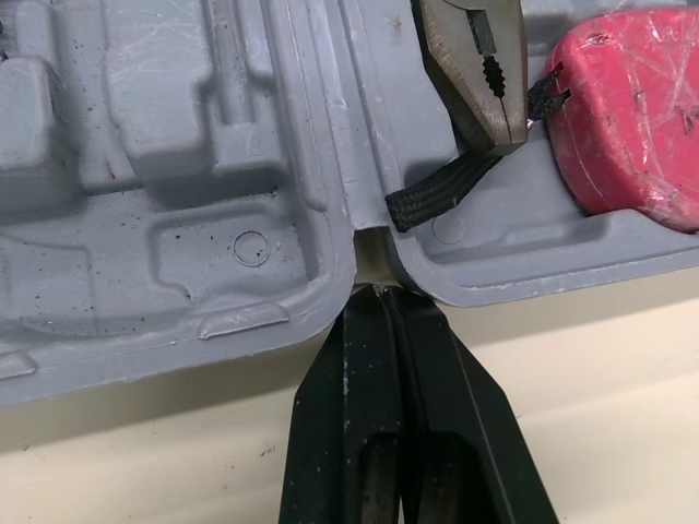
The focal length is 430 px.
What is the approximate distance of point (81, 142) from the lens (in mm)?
88

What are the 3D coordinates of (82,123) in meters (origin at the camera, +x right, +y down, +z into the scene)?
(-0.055, -0.030, 0.088)

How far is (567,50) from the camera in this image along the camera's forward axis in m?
0.10

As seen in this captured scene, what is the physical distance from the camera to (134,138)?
76 mm

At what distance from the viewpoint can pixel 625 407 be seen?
0.381 ft

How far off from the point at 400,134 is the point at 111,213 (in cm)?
6.3

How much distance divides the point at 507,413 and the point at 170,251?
0.241 ft

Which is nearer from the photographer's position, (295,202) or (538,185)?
(295,202)

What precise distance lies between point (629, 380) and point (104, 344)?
0.13m

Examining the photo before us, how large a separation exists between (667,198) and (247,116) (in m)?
0.09

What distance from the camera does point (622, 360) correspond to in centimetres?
11.9

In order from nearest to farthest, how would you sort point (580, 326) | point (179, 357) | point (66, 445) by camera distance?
point (179, 357) < point (66, 445) < point (580, 326)

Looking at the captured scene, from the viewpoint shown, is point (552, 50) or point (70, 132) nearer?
point (70, 132)

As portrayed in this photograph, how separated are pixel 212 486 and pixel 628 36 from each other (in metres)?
0.14

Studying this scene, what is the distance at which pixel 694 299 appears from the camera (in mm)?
125

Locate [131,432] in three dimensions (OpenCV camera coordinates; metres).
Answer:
(-0.048, 0.037, 0.095)

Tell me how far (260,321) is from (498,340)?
0.07 meters

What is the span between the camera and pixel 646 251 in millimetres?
93

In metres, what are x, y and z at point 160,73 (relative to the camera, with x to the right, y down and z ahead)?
(-0.035, -0.036, 0.079)

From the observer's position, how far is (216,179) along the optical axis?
0.284 ft

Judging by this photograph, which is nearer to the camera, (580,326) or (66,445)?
(66,445)

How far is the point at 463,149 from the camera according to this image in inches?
3.62

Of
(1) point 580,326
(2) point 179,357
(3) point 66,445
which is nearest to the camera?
(2) point 179,357
